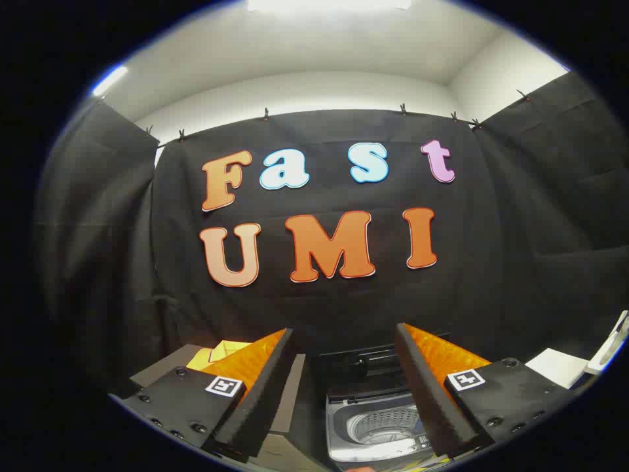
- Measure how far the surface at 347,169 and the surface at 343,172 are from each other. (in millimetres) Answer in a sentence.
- The distance of the surface at 347,169 from the surface at 343,172 is about 29 millimetres.
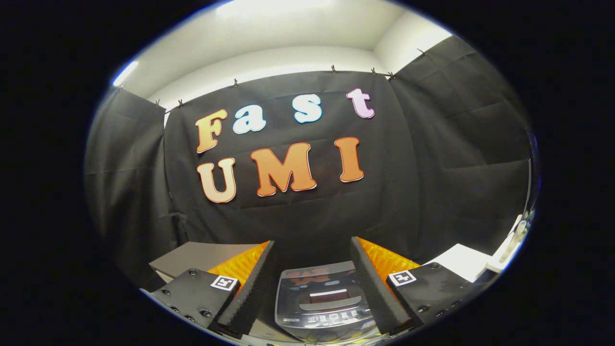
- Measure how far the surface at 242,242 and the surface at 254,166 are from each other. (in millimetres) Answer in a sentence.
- The distance of the surface at 242,242 from the surface at 254,166 is about 619 millimetres.
